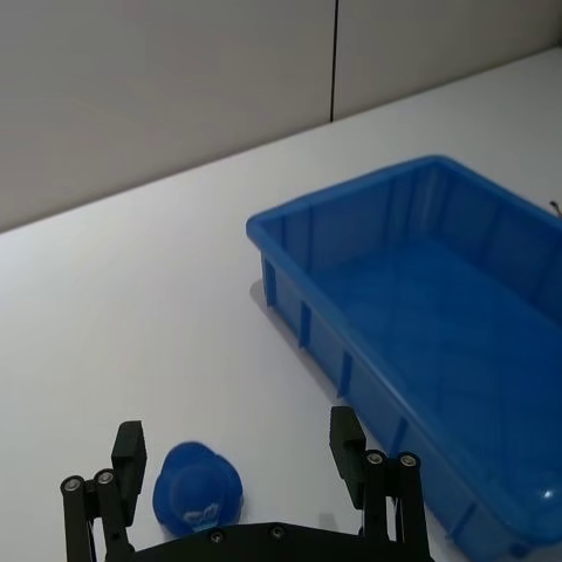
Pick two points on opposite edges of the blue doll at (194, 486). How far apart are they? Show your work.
Real size ~ 4.5 cm
Endpoints: (152, 497), (239, 475)
Apparent size = sqrt((239 - 152)**2 + (497 - 475)**2) = 90 px
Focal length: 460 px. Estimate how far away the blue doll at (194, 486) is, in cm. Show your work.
Depth = focal length * real size / apparent size = 460 * 4.5 / 90 = 23.0 cm
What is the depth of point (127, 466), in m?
0.164
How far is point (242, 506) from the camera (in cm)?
25.0
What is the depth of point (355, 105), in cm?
60.3
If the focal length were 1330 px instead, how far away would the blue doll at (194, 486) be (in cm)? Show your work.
Depth = focal length * real size / apparent size = 1330 * 4.5 / 90 = 66.5 cm
